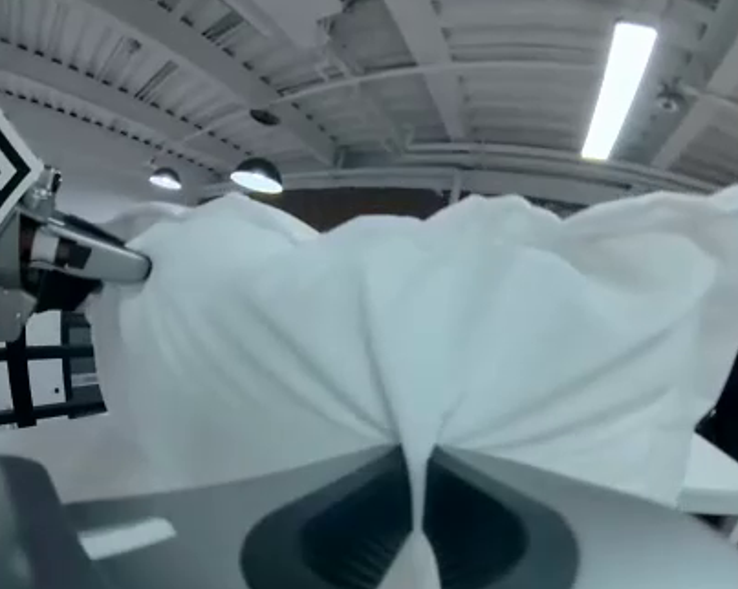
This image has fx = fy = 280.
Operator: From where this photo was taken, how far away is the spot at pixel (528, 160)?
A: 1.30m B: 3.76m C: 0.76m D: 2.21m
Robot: D
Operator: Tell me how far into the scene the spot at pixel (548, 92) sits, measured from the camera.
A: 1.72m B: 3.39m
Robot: A
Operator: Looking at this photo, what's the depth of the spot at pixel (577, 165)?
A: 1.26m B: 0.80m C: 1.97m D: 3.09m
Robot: C
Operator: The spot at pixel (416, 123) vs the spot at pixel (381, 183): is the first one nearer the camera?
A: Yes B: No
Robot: A
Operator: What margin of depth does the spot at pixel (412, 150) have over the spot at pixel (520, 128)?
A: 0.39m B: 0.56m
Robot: B
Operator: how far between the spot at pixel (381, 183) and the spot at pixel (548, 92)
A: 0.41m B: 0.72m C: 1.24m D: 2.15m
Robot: D
